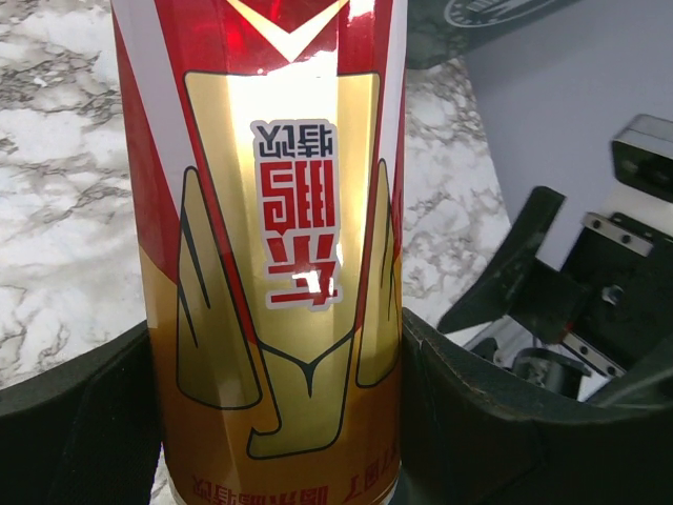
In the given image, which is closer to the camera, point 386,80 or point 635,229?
point 386,80

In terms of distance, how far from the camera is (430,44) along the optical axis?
554mm

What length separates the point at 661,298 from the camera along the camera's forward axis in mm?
275

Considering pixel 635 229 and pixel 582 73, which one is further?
pixel 582 73

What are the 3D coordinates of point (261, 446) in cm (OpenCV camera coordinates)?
(-1.6, 4.2, 9.6)

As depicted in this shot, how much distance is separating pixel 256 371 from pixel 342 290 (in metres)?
0.03

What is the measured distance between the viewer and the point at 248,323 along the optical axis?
92 mm

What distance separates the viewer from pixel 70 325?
0.32 meters

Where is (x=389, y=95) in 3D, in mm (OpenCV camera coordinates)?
(11, -34, 99)

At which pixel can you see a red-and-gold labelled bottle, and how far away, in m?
(266, 254), 0.090 m

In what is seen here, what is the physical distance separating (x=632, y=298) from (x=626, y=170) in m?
0.08

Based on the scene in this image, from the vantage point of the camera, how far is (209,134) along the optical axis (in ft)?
0.28

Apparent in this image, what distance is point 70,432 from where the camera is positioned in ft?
0.23

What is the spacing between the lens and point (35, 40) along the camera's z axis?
33.3 centimetres

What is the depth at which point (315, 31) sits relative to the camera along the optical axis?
0.09 metres

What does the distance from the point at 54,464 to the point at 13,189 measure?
0.32 metres

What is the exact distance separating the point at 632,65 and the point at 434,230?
35.6 cm

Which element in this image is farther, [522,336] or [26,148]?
[522,336]
